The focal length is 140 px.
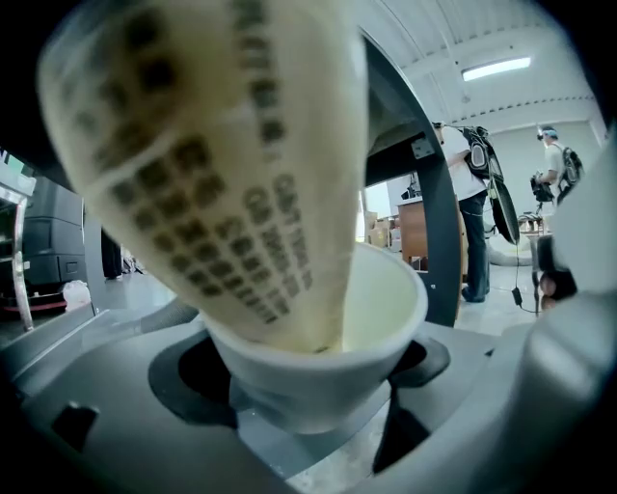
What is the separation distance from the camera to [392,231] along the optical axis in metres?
3.083

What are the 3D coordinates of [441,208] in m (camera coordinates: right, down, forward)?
(0.254, -0.072, 0.217)

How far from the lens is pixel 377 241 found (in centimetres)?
315.9

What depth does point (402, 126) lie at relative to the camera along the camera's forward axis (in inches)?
8.78

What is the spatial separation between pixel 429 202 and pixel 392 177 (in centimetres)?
10.3

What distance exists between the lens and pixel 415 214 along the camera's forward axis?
2.685 feet

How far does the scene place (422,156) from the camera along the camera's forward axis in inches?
8.88

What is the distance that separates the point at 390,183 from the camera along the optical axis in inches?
130.14

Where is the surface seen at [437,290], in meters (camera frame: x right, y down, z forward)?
(0.261, 0.090, 0.231)

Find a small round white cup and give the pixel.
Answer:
(322, 371)

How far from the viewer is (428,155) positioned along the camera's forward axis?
215 millimetres

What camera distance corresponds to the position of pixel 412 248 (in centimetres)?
85.8
